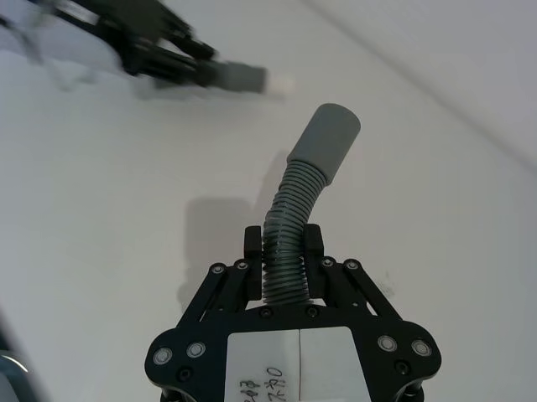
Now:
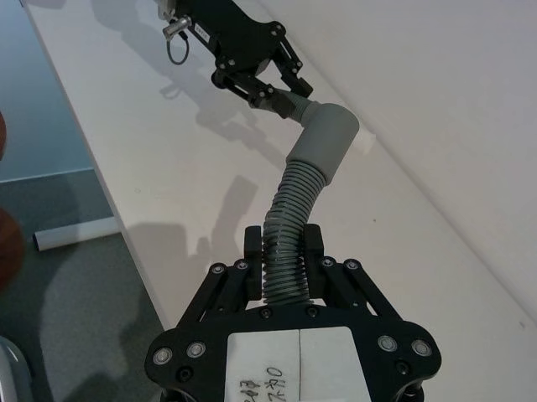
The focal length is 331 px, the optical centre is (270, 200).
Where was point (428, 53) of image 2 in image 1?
out of view
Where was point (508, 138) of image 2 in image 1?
out of view
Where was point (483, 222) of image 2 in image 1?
[483, 66]
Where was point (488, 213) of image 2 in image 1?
[488, 50]
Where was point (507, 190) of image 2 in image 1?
[508, 0]
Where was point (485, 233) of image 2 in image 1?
[489, 81]
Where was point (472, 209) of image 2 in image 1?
[464, 54]
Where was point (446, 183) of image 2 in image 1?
[419, 30]
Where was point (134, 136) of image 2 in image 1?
out of view
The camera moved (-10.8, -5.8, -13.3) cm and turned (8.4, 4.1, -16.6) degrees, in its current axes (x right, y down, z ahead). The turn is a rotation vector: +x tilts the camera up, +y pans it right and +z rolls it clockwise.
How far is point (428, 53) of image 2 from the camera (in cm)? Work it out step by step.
In image 1: out of view, so can't triangulate
Depth ≈ 50.7 cm
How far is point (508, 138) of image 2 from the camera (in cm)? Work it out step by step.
In image 1: out of view, so can't triangulate
Depth ≈ 45.8 cm
